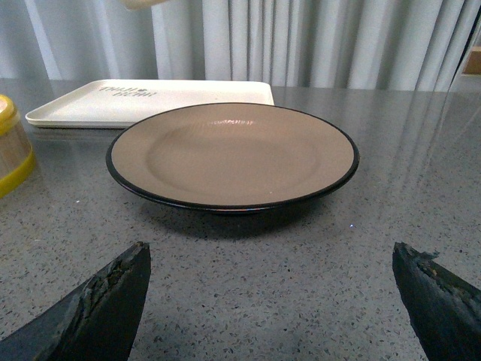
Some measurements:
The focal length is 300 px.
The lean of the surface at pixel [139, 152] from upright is 63°.
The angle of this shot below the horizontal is 30°.
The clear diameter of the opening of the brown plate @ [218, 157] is 20.2 cm.
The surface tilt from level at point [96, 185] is 0°.
